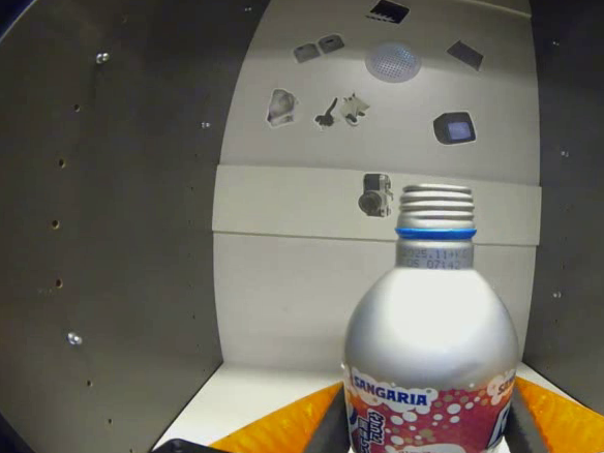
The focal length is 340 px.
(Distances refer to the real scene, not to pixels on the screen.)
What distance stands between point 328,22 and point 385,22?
0.068m

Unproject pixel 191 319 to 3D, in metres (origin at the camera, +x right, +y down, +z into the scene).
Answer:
(-0.111, 0.095, 0.295)

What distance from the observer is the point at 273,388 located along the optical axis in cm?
29.9

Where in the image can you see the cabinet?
(107, 249)

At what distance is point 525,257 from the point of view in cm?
28.1

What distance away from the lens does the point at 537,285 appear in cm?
26.9

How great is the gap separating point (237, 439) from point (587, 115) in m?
0.347

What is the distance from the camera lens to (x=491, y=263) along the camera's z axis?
0.290 metres

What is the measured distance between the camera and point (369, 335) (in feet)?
0.319

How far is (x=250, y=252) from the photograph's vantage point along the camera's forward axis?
330 mm

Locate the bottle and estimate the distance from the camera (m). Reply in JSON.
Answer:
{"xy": [429, 372], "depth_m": 0.080}

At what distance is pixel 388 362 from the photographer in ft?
0.287

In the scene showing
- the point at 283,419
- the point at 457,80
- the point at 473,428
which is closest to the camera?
the point at 473,428

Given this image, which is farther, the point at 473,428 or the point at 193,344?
the point at 193,344

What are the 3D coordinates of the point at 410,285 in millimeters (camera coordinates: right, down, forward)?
(33, 22, 98)

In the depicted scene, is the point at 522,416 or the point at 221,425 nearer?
the point at 522,416

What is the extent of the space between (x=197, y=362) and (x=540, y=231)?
0.379 metres

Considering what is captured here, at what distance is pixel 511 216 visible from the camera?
0.280 metres

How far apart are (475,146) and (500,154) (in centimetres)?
2.9
